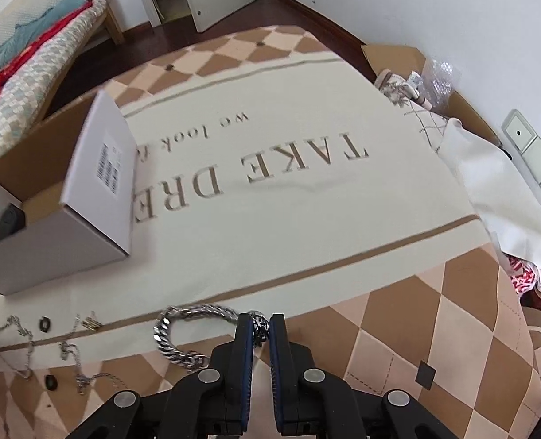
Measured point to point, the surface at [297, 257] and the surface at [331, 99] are 16.1 cm apart.
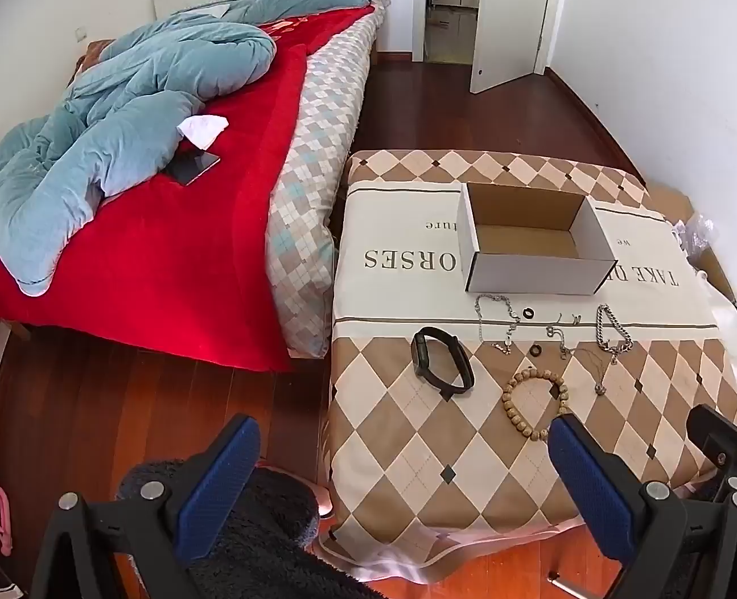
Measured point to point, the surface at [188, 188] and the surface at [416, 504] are 52.6 cm apart.
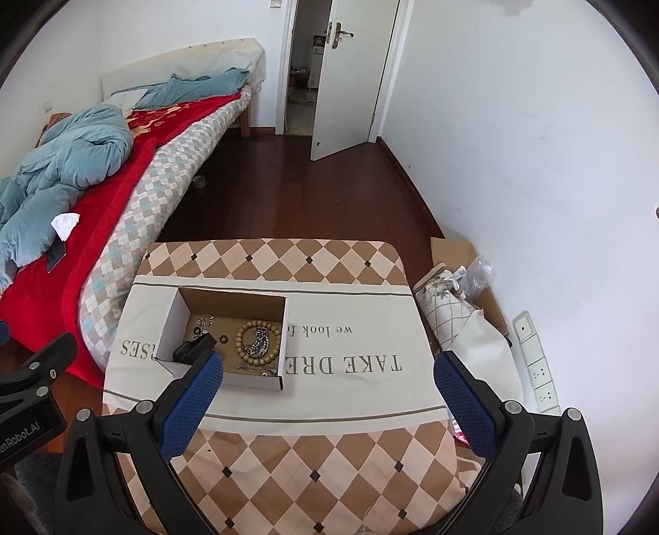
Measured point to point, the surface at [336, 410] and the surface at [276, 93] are 228.7 cm apart.
